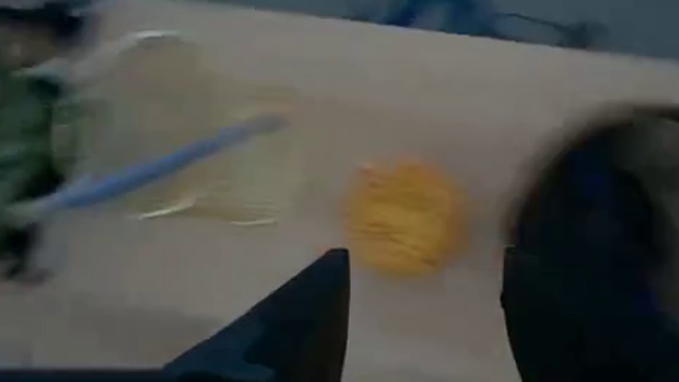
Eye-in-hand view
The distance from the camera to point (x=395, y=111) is 28.1 centimetres.
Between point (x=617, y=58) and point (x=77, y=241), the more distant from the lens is point (x=77, y=241).
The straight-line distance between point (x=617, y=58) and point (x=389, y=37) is 12.9 centimetres.
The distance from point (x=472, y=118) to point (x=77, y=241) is 26.9 centimetres.
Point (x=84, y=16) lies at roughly 33.4 centimetres from the camera.
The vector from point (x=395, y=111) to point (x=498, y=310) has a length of 12.7 centimetres.
